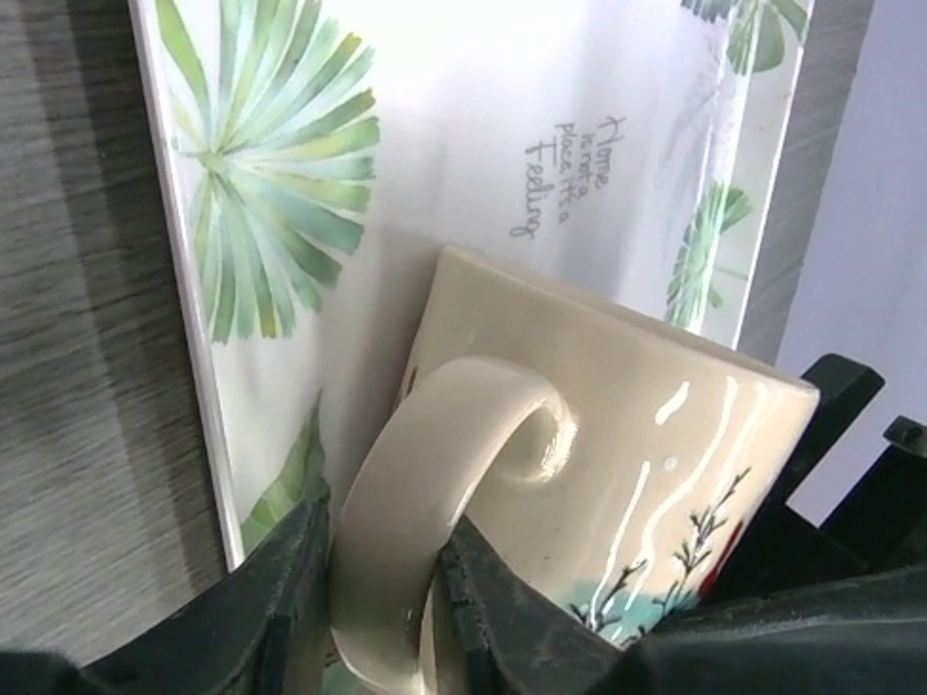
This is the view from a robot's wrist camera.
Say whether the arm needs to shift left or right to align with the cream picture mug at [589, 430]. Answer in a sentence. In this image, the cream picture mug at [589, 430] sits on the gripper's right.
What left-right shift would put the TCP in line with the leaf-print tray at [411, 107]? Answer in a sentence. Laterally, the leaf-print tray at [411, 107] lies away from the gripper tips by 0.7 centimetres to the right.
Estimate depth: the cream picture mug at [589, 430]. Answer in a sentence. Seen from the camera, the cream picture mug at [589, 430] lies at a depth of 15.9 centimetres.
How far ahead along the tool axis is the leaf-print tray at [411, 107] from the TCP? Answer in a sentence. Along where the gripper points, the separation between its tips and the leaf-print tray at [411, 107] is 9.1 centimetres.
